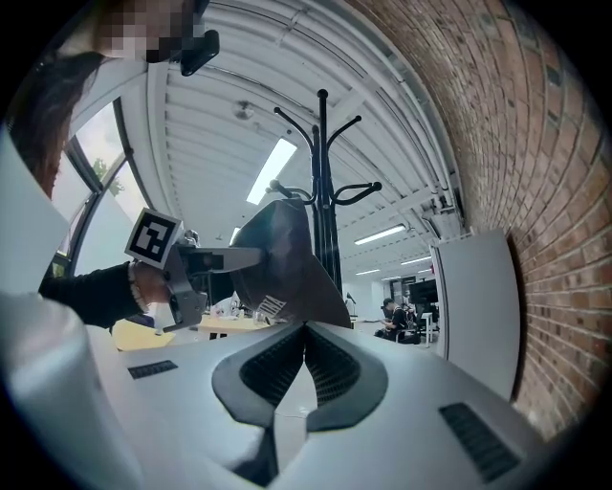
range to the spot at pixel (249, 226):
0.2 meters
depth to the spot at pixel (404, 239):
3.7 meters
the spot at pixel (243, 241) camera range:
0.2 meters
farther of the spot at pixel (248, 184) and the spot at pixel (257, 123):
the spot at pixel (248, 184)
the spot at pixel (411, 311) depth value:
2.2 meters
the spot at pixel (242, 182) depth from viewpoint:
2.2 meters
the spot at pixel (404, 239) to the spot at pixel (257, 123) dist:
4.4 meters
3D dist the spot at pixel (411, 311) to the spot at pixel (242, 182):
3.8 meters
